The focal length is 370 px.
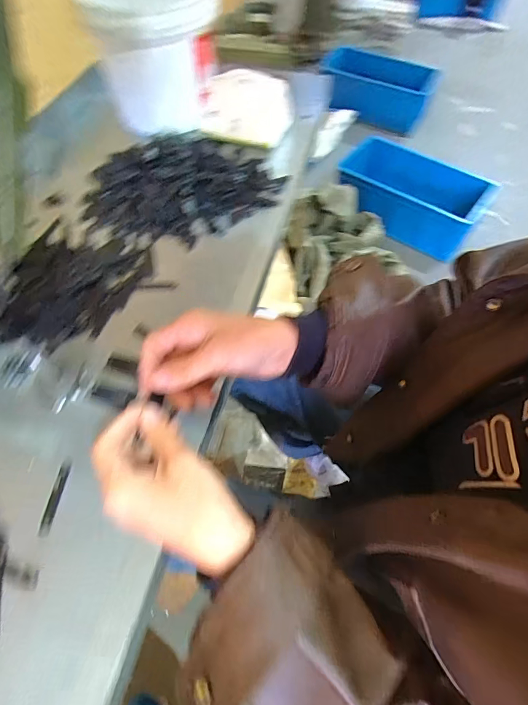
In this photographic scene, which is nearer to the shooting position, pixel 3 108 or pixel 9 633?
pixel 3 108

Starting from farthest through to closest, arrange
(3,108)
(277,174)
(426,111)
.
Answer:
(426,111) → (277,174) → (3,108)

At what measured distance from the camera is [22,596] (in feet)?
0.902

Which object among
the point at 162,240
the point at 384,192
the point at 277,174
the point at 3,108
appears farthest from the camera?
the point at 384,192

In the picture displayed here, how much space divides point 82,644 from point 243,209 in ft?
1.543

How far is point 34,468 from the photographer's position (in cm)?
32.4

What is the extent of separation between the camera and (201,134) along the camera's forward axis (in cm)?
57.3

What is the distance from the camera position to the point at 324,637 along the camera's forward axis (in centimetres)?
19.5

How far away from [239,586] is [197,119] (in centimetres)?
64.7

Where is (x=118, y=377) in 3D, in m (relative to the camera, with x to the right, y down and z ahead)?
(-0.143, 0.024, 0.367)

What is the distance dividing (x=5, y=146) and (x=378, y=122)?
2290mm

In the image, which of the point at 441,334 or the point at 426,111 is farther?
the point at 426,111

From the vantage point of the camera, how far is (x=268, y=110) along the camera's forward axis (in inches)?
21.94

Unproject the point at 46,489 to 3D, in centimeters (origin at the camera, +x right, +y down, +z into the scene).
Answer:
(-18.4, 11.6, 31.5)

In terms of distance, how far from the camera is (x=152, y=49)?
487 mm

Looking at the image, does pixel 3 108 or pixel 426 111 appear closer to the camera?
pixel 3 108

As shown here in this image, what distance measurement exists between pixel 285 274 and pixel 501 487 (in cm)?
124.4

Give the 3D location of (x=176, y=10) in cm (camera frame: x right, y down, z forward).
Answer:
(-10.8, -42.6, 45.9)

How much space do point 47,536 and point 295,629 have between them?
216 millimetres

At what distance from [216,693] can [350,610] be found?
88 mm

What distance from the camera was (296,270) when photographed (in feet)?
4.538

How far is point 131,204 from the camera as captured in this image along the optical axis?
481mm

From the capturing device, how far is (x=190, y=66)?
1.722 feet
